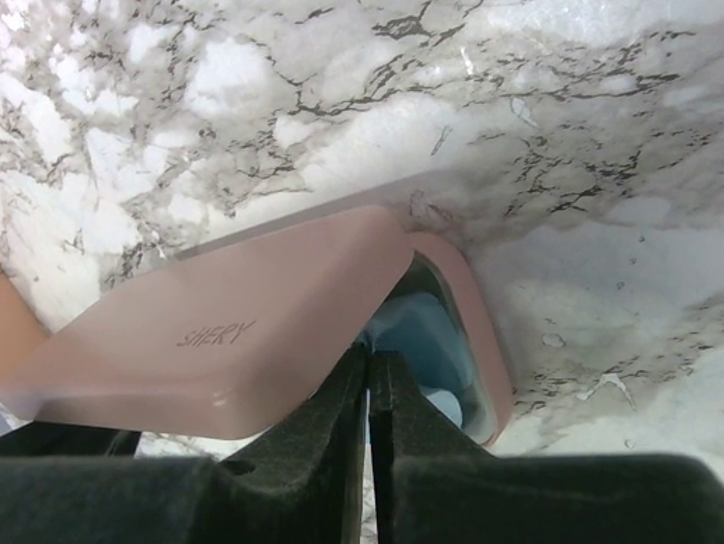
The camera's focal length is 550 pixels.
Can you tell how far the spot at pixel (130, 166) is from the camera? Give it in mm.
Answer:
236 mm
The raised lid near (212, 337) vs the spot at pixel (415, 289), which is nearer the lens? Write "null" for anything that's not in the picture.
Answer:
the raised lid near (212, 337)
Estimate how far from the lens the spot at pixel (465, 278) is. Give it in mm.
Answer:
157 mm
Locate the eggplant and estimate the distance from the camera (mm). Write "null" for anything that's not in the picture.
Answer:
null
